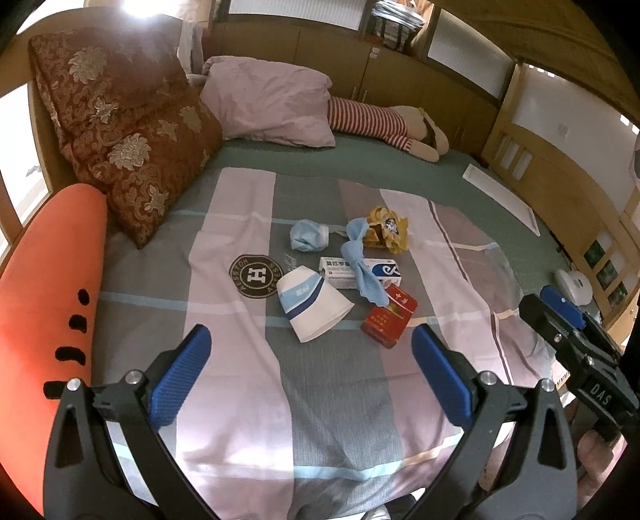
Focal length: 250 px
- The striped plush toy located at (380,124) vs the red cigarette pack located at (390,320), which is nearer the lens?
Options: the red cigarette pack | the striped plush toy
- the red cigarette pack
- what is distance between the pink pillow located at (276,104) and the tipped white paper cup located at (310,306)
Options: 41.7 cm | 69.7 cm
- 69.7 cm
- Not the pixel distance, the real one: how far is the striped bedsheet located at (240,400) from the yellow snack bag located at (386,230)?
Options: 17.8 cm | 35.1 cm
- 35.1 cm
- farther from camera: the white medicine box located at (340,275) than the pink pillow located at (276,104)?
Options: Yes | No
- No
